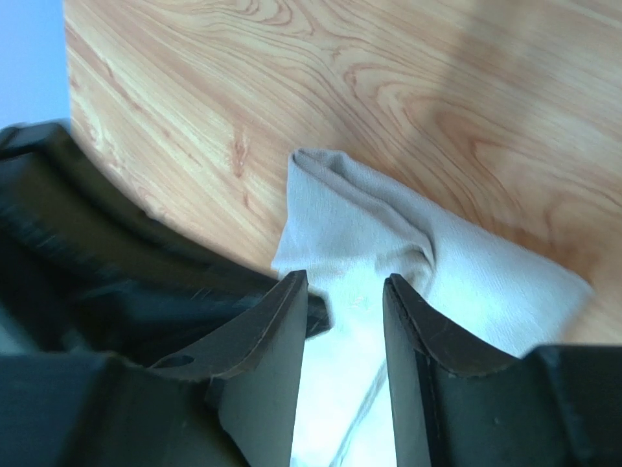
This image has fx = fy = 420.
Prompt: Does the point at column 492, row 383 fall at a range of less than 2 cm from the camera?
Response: no

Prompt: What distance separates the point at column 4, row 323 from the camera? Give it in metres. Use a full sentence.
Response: Along the camera's viewing axis, the point at column 4, row 323 is 0.104 m out.

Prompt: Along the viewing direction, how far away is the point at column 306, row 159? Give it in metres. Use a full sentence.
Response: Measured from the camera, the point at column 306, row 159 is 0.226 m away.

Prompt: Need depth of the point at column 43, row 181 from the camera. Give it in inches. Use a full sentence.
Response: The range from the camera to the point at column 43, row 181 is 4.3 in.

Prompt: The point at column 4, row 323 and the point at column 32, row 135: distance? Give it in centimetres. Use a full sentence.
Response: A straight line from the point at column 4, row 323 to the point at column 32, row 135 would be 5.2 cm long.

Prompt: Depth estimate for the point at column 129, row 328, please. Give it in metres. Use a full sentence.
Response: Relative to the camera, the point at column 129, row 328 sits at a depth of 0.141 m.

